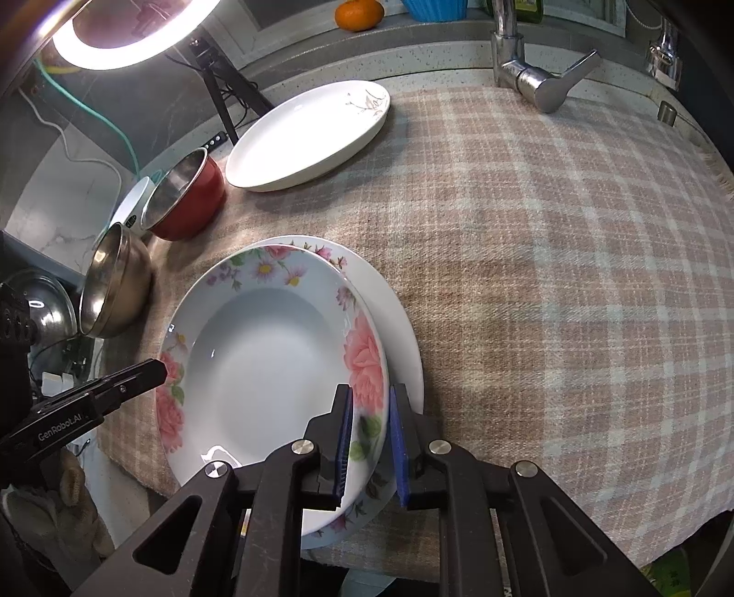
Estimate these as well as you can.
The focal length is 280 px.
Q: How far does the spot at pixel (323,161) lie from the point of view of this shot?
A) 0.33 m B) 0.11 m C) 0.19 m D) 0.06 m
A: C) 0.19 m
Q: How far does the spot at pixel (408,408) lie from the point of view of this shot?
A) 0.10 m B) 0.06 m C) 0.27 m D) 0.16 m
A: A) 0.10 m
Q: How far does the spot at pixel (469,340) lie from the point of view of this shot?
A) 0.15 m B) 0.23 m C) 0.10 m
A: A) 0.15 m
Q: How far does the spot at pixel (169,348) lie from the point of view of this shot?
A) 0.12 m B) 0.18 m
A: B) 0.18 m
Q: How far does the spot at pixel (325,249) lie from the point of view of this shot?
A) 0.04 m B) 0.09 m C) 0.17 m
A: C) 0.17 m
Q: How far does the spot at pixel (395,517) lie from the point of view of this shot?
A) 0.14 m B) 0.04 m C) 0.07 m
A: A) 0.14 m
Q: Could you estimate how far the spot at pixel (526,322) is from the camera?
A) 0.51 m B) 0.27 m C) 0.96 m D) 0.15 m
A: D) 0.15 m
